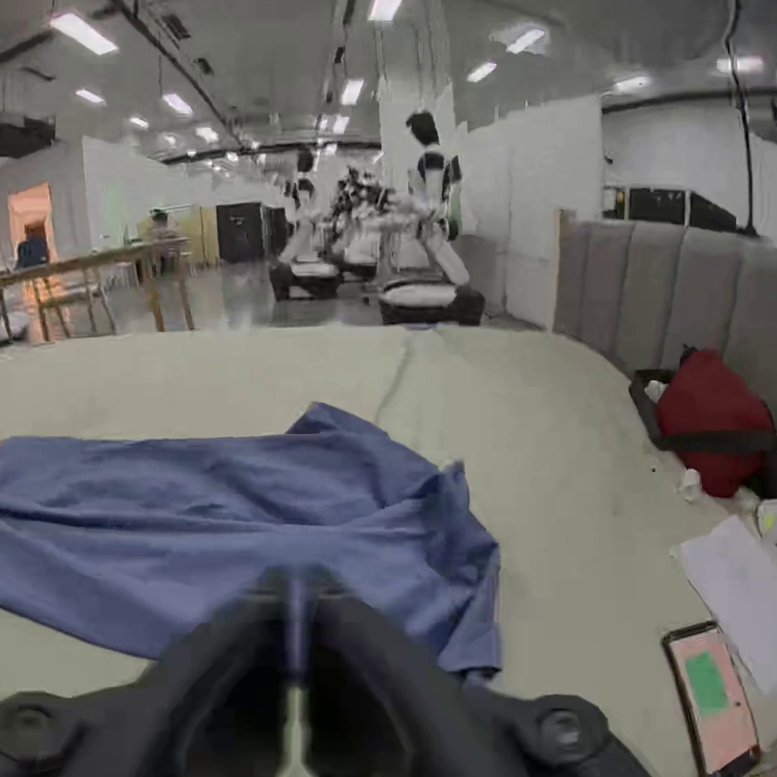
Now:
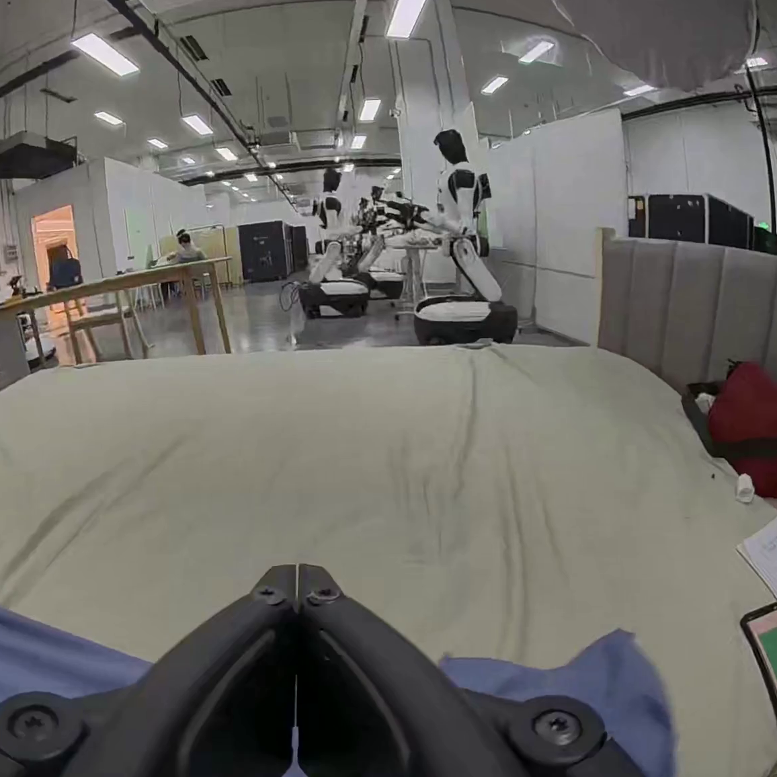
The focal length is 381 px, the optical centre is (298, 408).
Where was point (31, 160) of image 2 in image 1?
[9, 139]
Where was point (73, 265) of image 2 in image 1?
[41, 244]
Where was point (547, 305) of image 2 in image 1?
[517, 292]
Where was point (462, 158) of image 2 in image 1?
[433, 140]
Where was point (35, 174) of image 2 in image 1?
[12, 153]
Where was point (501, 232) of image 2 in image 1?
[476, 217]
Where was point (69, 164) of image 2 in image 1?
[47, 143]
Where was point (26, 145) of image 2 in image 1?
[4, 124]
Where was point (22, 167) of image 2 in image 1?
[0, 145]
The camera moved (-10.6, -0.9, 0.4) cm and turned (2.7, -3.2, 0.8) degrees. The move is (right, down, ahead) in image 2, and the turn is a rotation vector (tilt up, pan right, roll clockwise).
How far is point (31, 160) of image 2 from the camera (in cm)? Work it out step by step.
In image 1: (9, 139)
Lens distortion: too large to triangulate
Depth by eye ≈ 459.7 cm
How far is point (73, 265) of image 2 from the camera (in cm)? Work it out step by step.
In image 1: (41, 244)
Lens distortion: too large to triangulate
Depth by eye ≈ 229.9 cm
